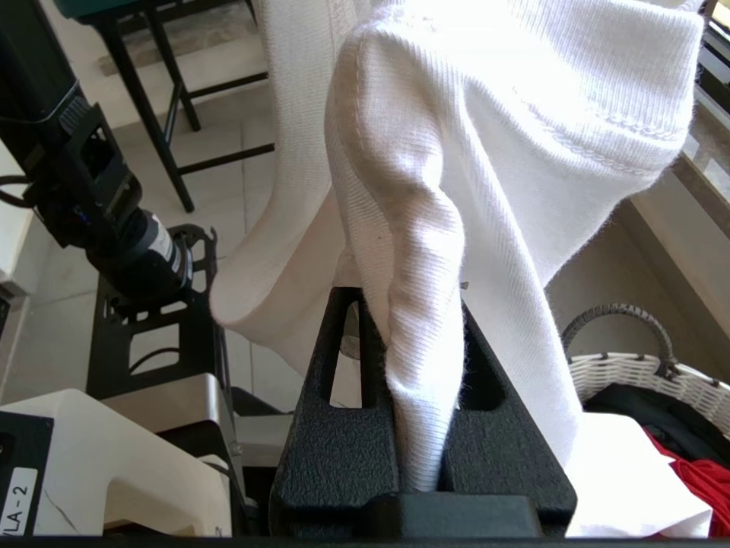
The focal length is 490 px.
Input: How far do you reckon point (725, 184) is from point (628, 236) in inches? A rough figure will do.
Output: 13
Input: Depth reading at point (22, 43) in inches? A rough figure will do.
Output: 14
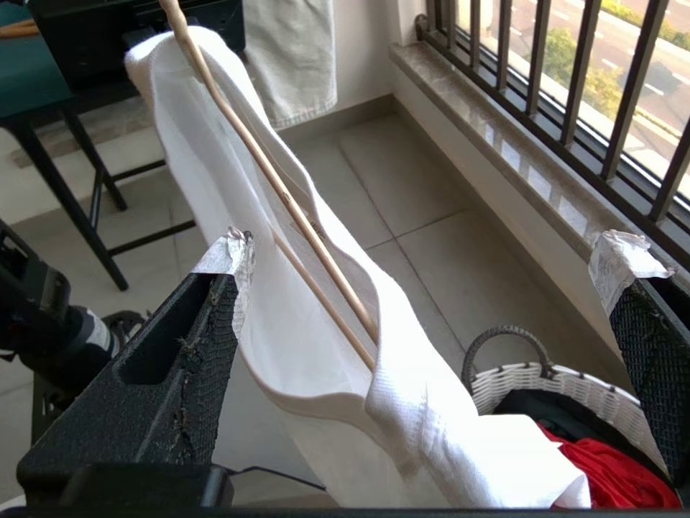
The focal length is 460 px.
Input: How far do you reckon the basket at (558, 388) is from point (27, 351) in inches? A rough figure will do.
Output: 26
Input: Depth reading at point (458, 215) in inches? A rough figure will do.
Output: 52
